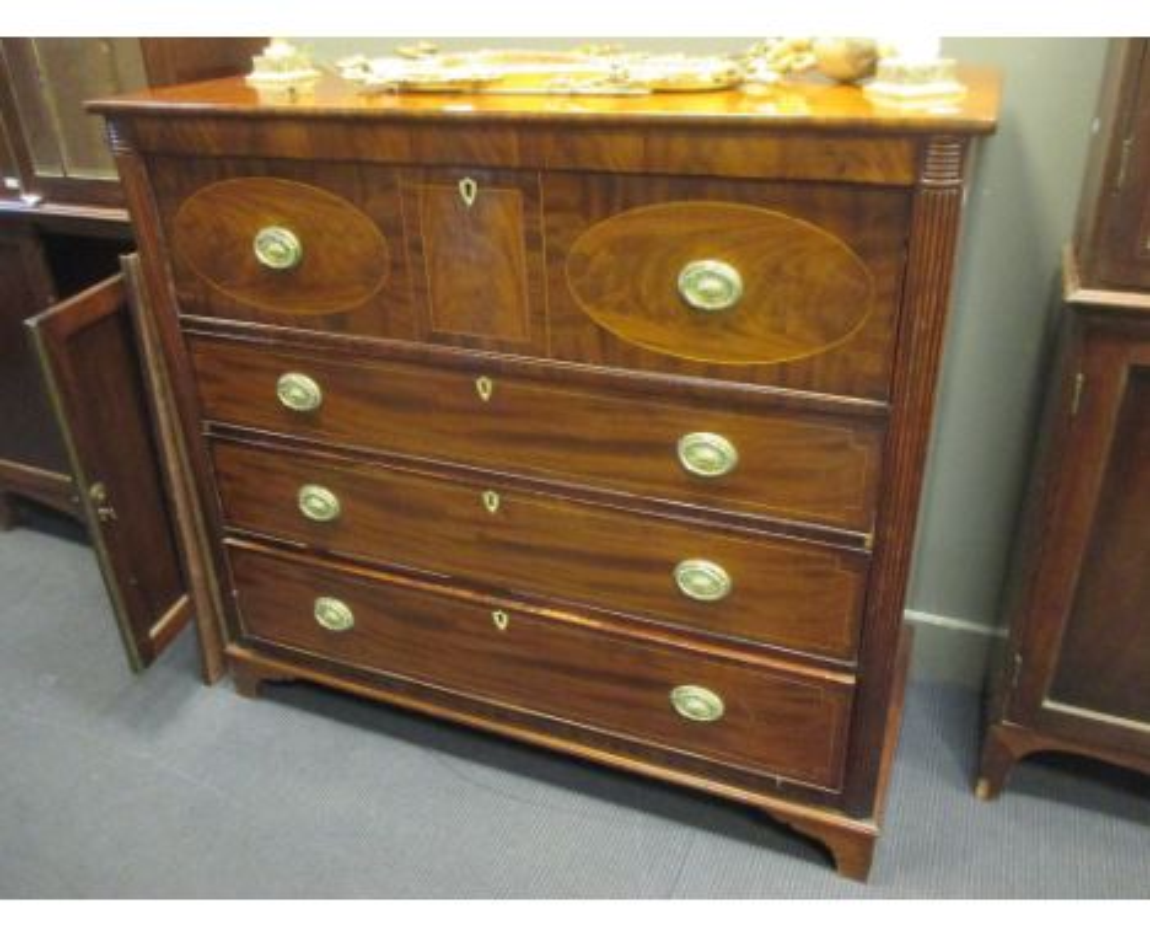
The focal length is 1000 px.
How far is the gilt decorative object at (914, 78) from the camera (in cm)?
100.4
